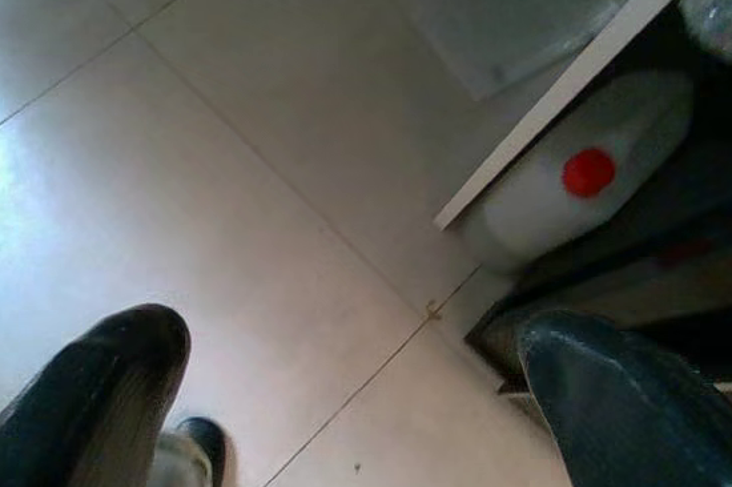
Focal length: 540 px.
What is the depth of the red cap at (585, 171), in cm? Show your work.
Actual size ≈ 4.2 cm
Edge pixels: (571, 157), (603, 188)
Apparent size = √((603 - 571)² + (188 - 157)²) = 45 px
Distance = focal length × actual size / apparent size = 540 × 4.2 / 45 = 50.4 cm
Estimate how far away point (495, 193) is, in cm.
61.7
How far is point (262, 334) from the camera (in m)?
0.69
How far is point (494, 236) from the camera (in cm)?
66.0
